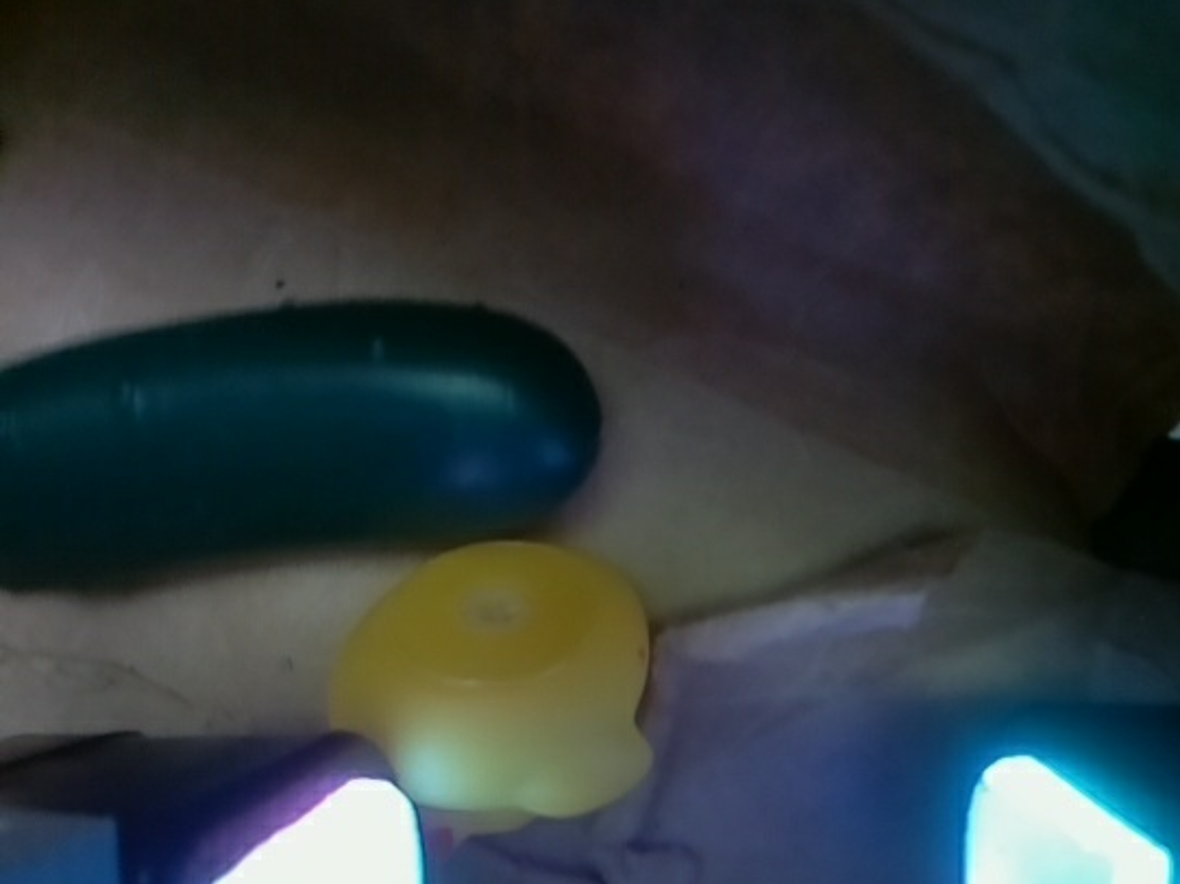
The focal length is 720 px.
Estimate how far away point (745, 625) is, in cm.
8.9
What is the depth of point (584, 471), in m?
0.07
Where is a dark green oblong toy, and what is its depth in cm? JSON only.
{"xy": [360, 423], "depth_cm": 6.7}
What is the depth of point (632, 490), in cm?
8.9
